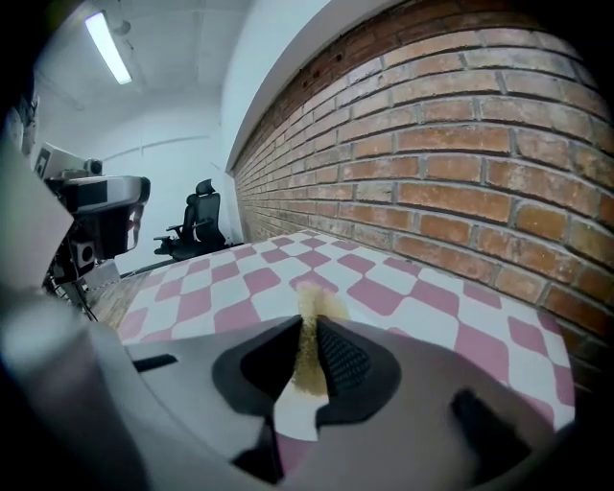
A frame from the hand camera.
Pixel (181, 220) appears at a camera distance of 200.9cm.
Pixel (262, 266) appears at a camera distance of 33.9cm.
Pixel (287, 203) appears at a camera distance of 75.9cm.
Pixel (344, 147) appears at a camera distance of 37.2cm.
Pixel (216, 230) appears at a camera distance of 150.3cm.
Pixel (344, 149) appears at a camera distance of 37.3cm.
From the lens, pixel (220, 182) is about 220.3cm away.
